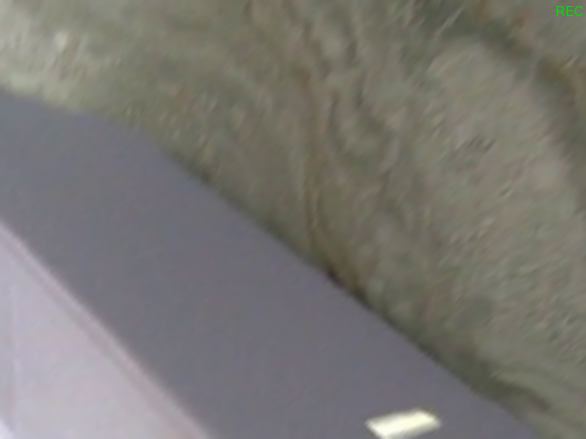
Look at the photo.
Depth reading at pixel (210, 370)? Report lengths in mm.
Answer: Approx. 167mm
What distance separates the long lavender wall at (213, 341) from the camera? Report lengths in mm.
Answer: Approx. 181mm
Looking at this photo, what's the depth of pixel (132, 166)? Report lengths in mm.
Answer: Approx. 288mm
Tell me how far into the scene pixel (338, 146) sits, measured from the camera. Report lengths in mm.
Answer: Approx. 309mm
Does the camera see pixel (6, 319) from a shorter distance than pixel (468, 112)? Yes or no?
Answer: Yes
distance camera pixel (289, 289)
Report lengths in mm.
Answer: Approx. 256mm
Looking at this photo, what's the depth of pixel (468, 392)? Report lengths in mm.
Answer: Approx. 261mm
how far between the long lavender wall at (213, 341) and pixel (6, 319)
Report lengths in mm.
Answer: Approx. 49mm
